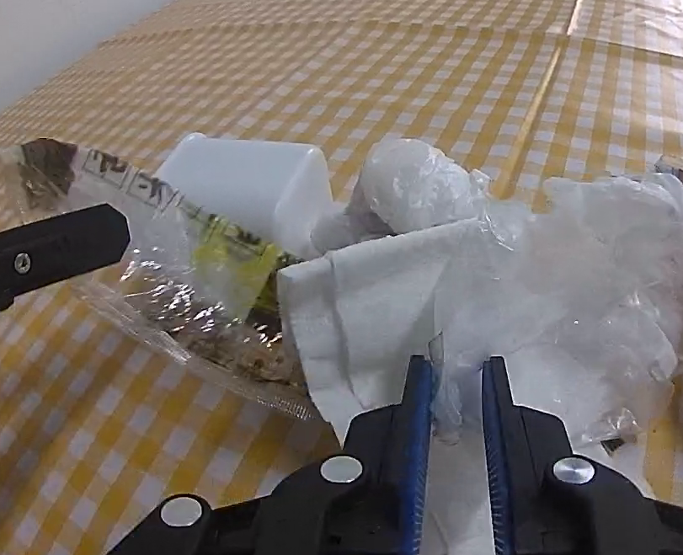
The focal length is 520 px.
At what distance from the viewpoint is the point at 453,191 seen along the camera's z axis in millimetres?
153

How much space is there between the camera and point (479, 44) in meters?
0.37

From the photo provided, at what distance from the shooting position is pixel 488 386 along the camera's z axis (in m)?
0.10

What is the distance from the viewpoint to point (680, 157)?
236 mm

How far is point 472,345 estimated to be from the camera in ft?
0.38

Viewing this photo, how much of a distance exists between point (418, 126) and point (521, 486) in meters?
0.25

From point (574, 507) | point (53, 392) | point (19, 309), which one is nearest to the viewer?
point (574, 507)

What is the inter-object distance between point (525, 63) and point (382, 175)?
0.797 ft

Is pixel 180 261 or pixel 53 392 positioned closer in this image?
pixel 180 261

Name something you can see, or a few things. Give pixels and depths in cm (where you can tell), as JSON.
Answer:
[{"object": "napkin", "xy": [372, 306], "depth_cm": 13.2}, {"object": "plastic film", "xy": [592, 297]}]

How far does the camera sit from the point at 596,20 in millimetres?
386

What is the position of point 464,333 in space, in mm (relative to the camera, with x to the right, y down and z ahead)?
(29, 13, 118)

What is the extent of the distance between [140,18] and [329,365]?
2.558ft

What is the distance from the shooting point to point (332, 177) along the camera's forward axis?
27.4cm

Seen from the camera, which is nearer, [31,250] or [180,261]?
[31,250]

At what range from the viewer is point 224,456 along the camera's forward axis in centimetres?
17.2

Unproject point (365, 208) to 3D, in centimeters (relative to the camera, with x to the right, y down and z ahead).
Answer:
(0.8, -2.3, 16.9)

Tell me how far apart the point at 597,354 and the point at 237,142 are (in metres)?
0.15
